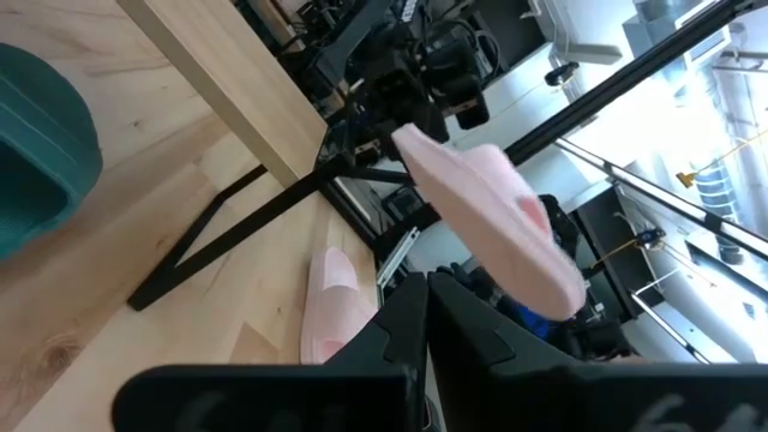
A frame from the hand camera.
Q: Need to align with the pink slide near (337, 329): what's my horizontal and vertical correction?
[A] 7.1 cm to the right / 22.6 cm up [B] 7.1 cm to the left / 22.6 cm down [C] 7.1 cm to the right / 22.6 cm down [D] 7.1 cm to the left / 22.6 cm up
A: [B]
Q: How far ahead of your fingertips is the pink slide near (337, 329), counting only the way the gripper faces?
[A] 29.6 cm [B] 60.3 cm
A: [A]
